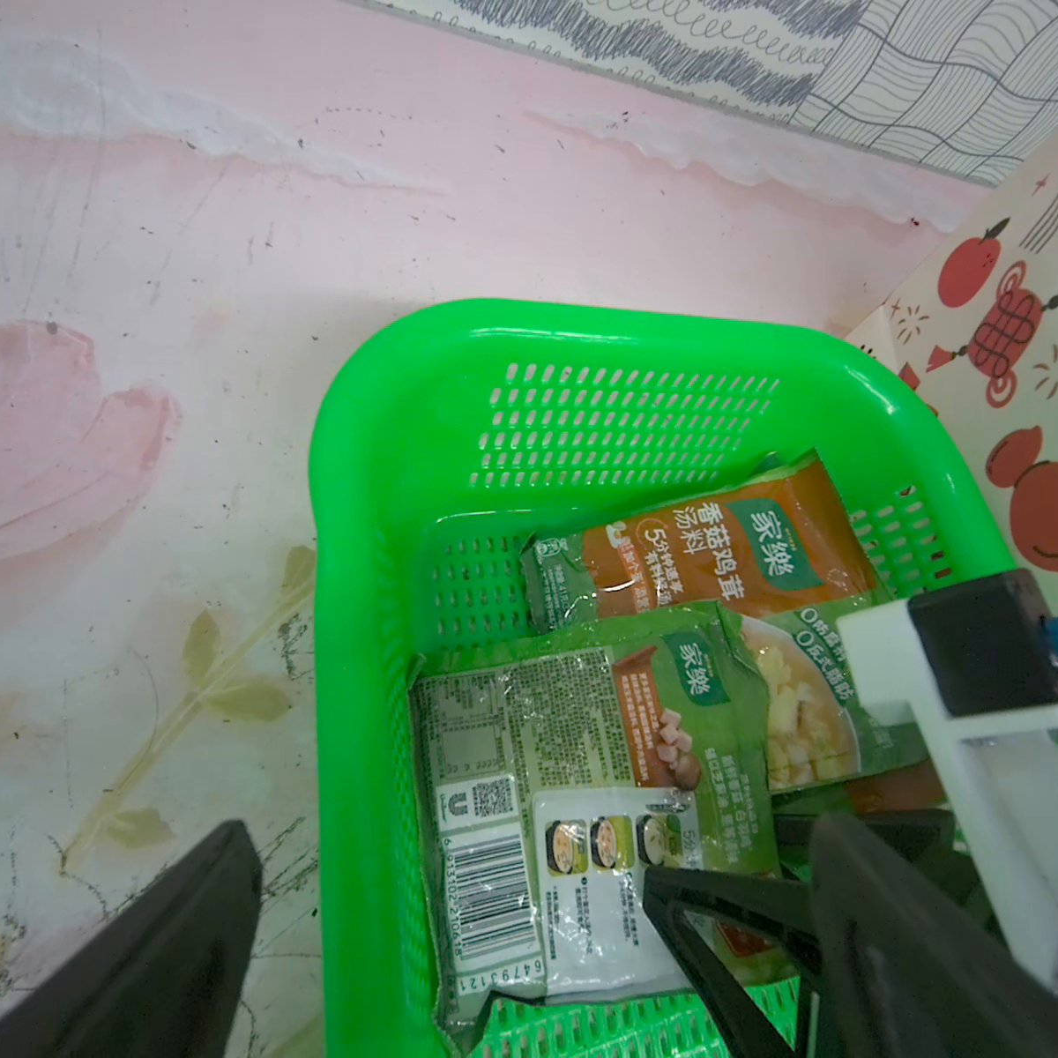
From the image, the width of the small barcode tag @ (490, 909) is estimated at 29 mm.
